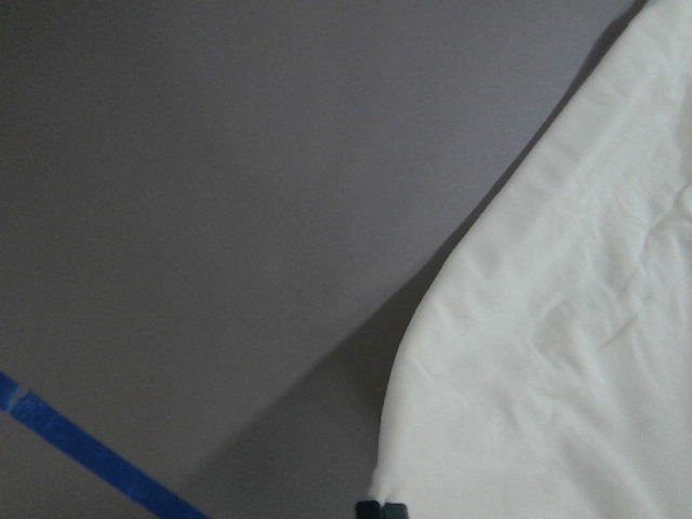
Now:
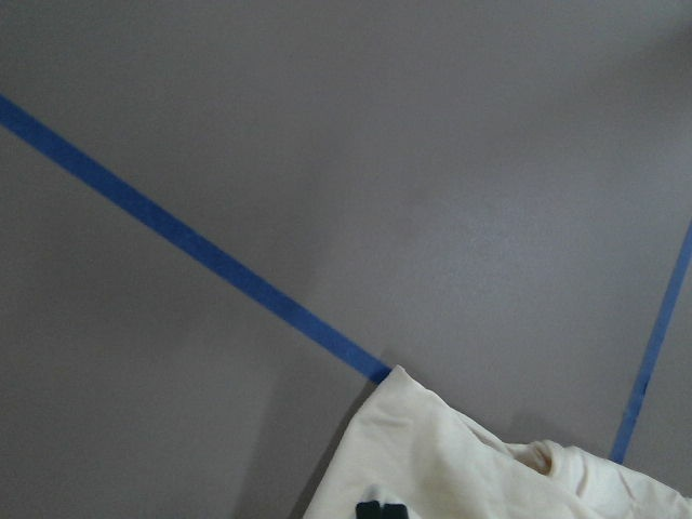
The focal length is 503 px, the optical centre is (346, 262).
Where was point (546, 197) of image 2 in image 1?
out of view
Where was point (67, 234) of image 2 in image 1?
out of view
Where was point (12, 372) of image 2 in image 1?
out of view
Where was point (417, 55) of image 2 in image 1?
out of view
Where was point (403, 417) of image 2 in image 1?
out of view
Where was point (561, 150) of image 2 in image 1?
out of view
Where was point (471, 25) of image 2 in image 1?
out of view
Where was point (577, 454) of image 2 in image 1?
out of view
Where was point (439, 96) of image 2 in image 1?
out of view
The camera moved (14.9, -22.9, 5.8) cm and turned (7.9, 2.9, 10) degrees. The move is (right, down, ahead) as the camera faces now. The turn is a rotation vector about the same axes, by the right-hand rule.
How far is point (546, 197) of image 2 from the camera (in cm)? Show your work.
Same point in image 1: out of view, so can't triangulate
Estimated depth ≈ 29.3 cm
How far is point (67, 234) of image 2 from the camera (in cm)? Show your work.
Same point in image 1: out of view, so can't triangulate
Estimated depth ≈ 20.4 cm
